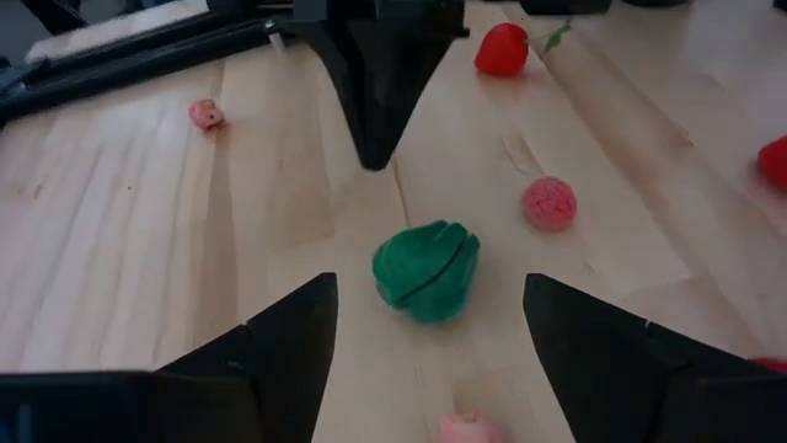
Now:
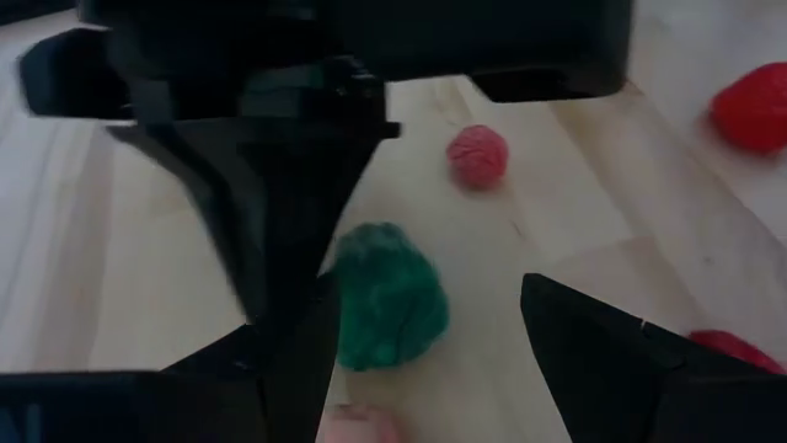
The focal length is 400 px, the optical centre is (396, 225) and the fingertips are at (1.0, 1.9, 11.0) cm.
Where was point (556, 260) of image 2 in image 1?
[623, 293]
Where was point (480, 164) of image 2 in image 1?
[552, 211]
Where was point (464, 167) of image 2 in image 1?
[537, 214]
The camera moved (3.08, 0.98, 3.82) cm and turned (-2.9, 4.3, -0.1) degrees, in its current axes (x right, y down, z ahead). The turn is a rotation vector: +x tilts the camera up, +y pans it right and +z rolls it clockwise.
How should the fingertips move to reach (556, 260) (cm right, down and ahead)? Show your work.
Match in image 1: (623, 293)
Lens distortion: small, but there's too little parallax to triangulate reliably
Estimated depth ≈ 16.7 cm
Right of the camera = (x - centre x) · depth / focal length = (556 - 396) · 16.7 / 400 = 6.7 cm
Down from the camera = (y - centre y) · depth / focal length = (260 - 225) · 16.7 / 400 = 1.5 cm
From the fingertips = (right, down, depth) - fingertips = (6.7, 1.5, 16.7) - (1.0, 1.9, 11.0) = (5.7, -0.4, 5.7) cm
Would closing now pinch that exact spot? no
